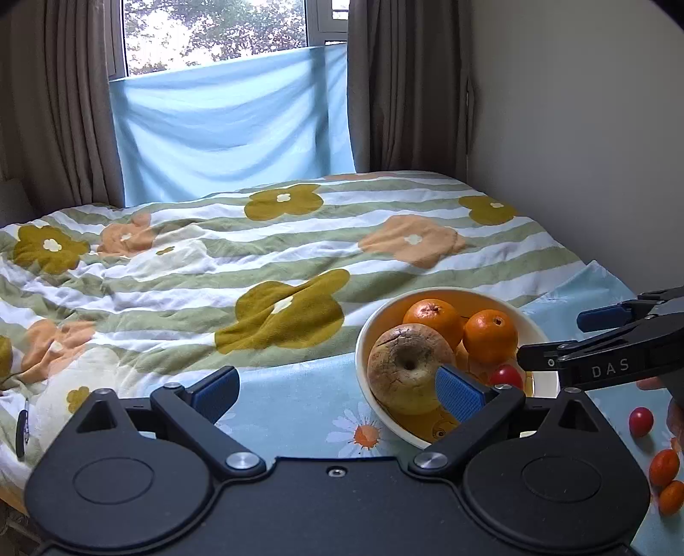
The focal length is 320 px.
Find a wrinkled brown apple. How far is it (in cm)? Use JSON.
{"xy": [405, 359], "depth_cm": 23.4}
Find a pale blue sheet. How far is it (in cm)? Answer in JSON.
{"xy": [246, 122], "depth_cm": 125.6}
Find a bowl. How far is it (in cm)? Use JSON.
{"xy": [433, 429], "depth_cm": 24.4}
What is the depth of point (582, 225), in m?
0.827
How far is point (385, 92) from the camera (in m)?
1.185
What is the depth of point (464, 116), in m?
1.218
